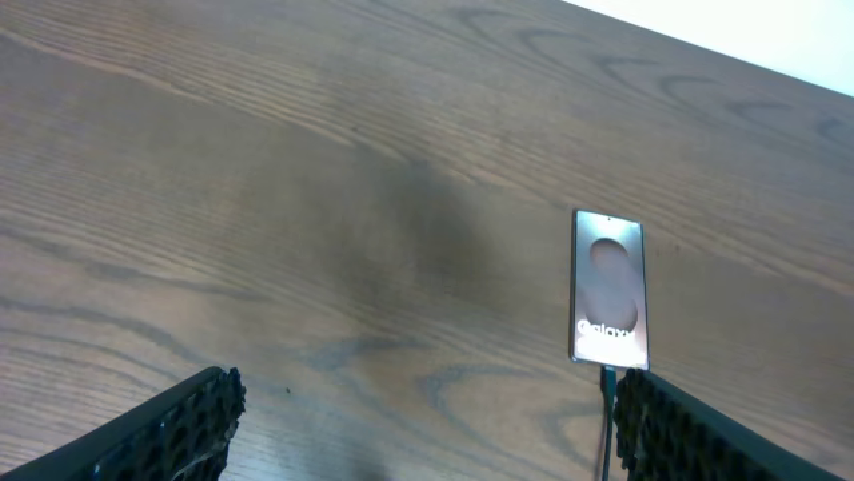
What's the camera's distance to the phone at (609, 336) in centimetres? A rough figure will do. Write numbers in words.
forty-two centimetres
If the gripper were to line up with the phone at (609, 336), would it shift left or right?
right
